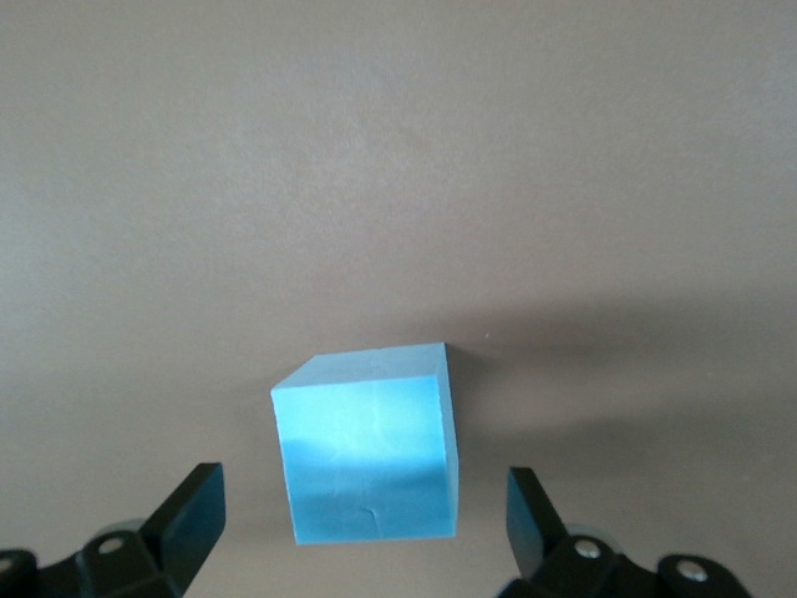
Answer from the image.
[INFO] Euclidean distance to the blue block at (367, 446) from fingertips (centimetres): 1.0
